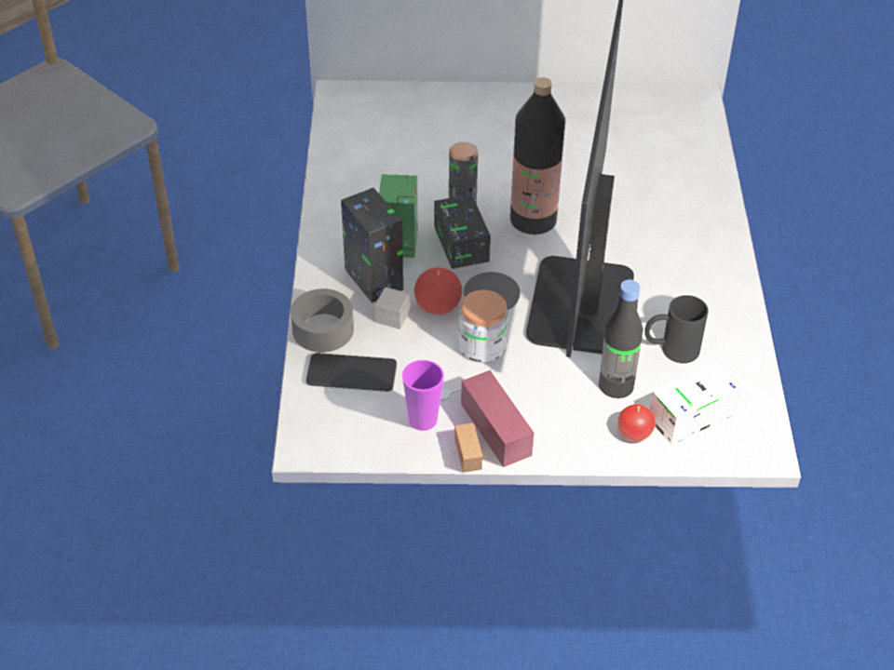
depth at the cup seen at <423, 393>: 2.23 m
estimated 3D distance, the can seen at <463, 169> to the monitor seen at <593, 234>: 0.35 m
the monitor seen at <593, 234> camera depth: 2.35 m
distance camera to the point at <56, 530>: 3.15 m
